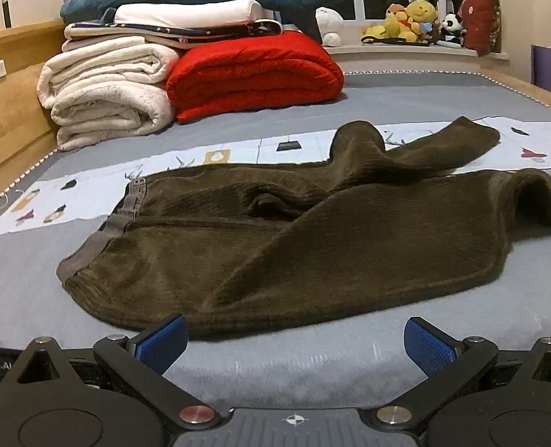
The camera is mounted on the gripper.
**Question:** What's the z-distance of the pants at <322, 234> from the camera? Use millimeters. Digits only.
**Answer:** 417

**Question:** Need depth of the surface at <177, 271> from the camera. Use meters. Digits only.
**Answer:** 0.41

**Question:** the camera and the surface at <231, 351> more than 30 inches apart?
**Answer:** no

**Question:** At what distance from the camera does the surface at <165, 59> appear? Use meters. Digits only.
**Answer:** 1.03

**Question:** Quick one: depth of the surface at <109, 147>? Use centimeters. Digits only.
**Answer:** 105

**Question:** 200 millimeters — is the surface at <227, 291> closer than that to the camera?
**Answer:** no

